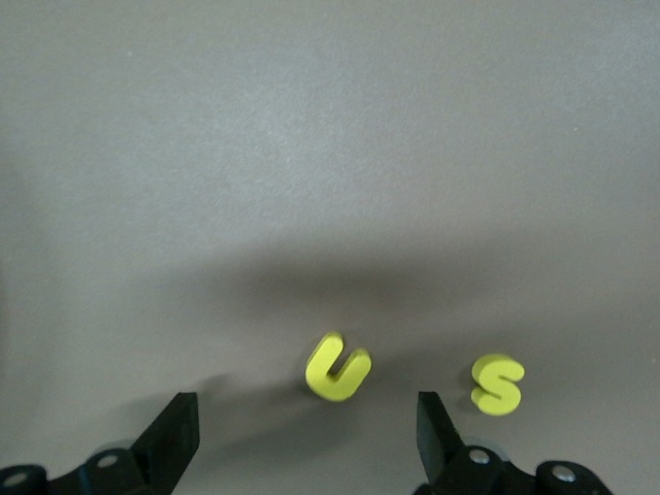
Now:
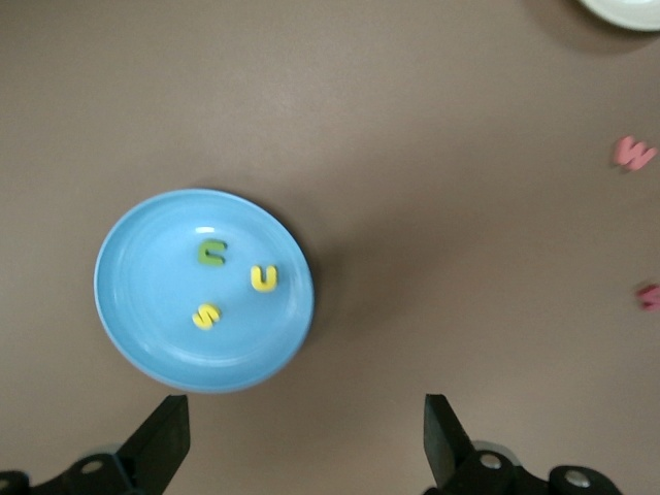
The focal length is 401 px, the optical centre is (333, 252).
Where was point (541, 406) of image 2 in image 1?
out of view
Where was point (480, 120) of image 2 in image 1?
[429, 59]
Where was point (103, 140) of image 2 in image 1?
out of view
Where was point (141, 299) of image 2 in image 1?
out of view
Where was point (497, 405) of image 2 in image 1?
out of view
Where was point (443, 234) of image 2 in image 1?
[310, 301]
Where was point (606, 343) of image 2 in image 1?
out of view
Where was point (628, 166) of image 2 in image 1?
out of view
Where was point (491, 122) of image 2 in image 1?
[454, 70]
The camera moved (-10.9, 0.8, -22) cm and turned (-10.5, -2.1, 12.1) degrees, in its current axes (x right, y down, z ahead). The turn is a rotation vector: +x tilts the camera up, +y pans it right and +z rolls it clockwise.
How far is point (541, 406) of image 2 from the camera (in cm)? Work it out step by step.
In image 1: out of view, so can't triangulate
Depth by eye ≈ 44.6 cm
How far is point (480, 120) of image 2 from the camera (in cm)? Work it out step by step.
In image 1: (429, 59)
Lens distortion: small
Without the rotation = (429, 59) rotated by (10.5, 2.1, -12.1) degrees = (401, -64)
Parallax in y = -64 - 120 = -184 px
Pixels from centre = -64 - 252 = -316 px
Depth = (focal length · move down - pixels from centre · move ahead) / parallax = (401 · 0.8 - (-316) · (-22)) / (-184) = (320.8 - 6952) / (-184) = -6631.2 / (-184) = 36.0 cm
